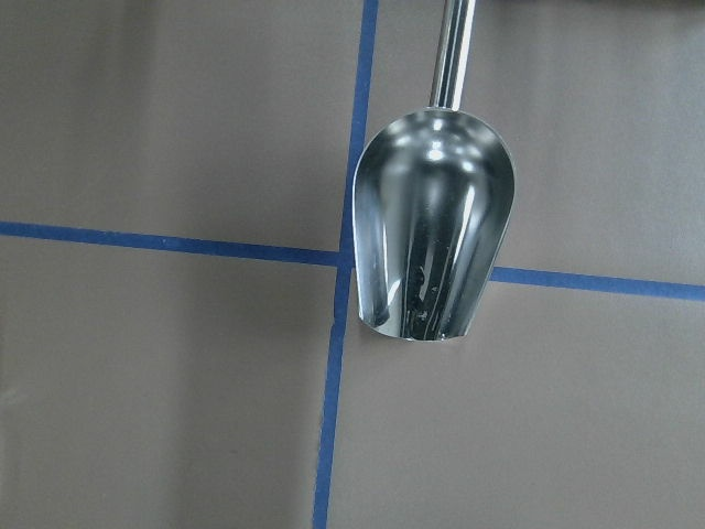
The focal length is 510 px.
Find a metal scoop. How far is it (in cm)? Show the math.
Pixel: (434, 176)
Edge pixels: (356, 170), (512, 170)
Size in the image = 512 - 356 = 156 px
Physical size: about 9.2 cm
Distance from the camera = focal length * physical size / size in the image = 510 * 9.2 / 156 = 30.1 cm
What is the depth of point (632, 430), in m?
0.338
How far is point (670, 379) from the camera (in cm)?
33.7
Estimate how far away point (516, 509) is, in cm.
34.1
